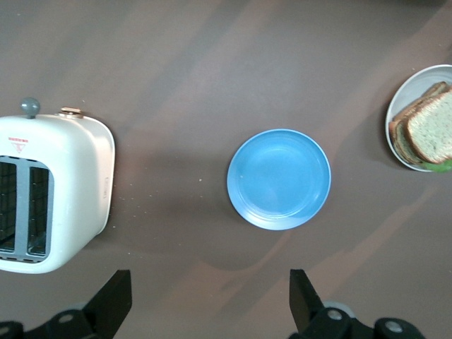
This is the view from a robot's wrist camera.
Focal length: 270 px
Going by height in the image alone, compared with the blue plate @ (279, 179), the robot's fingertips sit lower.
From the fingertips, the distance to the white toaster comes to 0.298 metres.
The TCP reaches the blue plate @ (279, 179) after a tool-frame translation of 0.111 metres right, 0.016 metres up and 0.383 metres forward.
